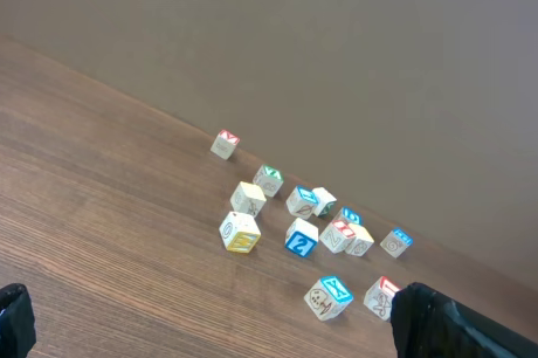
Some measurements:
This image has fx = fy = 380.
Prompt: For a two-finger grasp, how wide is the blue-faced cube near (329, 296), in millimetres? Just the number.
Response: 41

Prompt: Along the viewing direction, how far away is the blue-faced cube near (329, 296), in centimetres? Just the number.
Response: 37.3

